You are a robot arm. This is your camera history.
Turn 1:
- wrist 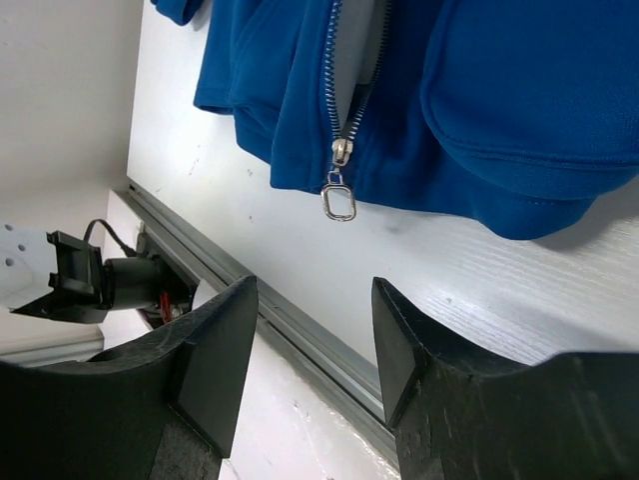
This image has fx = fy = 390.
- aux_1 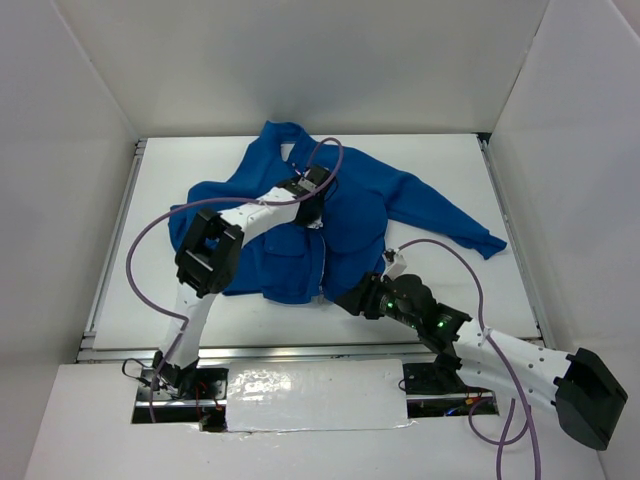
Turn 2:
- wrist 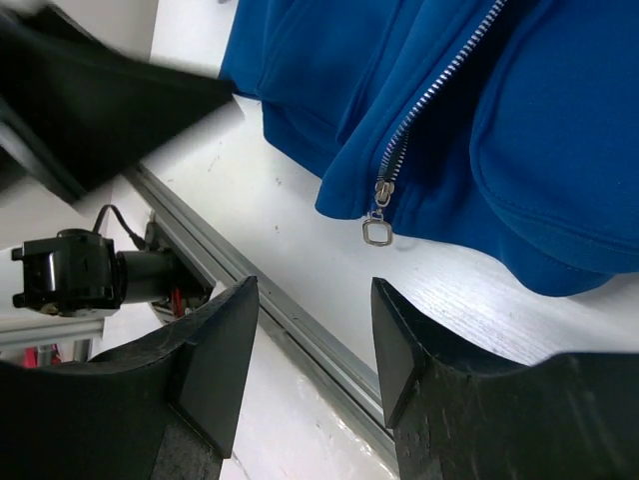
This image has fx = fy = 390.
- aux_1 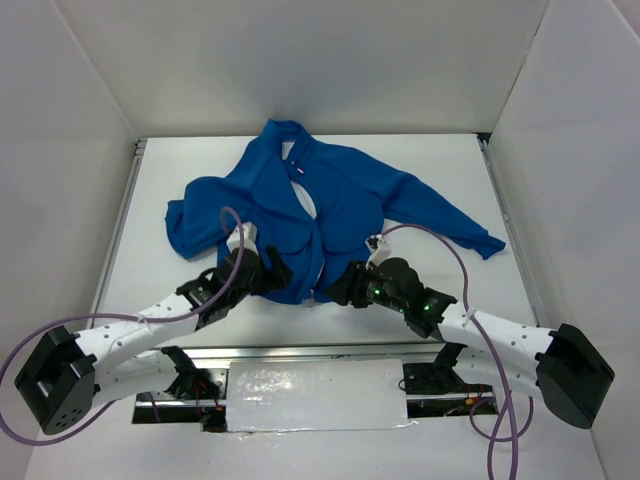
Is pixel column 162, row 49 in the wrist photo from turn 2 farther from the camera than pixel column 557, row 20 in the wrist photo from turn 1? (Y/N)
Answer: Y
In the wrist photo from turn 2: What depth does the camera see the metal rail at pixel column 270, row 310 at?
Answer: 0.351 meters
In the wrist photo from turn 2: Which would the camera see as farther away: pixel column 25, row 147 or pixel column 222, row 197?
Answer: pixel column 222, row 197
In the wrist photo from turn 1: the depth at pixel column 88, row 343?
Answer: 0.739 meters
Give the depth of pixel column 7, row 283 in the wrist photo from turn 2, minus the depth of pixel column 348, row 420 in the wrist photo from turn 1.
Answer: 0.108 meters
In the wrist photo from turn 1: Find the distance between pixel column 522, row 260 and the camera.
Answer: 0.175 meters
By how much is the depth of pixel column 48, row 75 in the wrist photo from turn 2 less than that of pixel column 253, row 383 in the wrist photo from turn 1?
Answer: 0.179 meters
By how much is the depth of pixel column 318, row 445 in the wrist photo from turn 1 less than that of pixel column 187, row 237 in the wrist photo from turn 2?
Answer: 0.200 meters
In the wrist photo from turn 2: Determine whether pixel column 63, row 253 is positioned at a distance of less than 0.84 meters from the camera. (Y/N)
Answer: Y
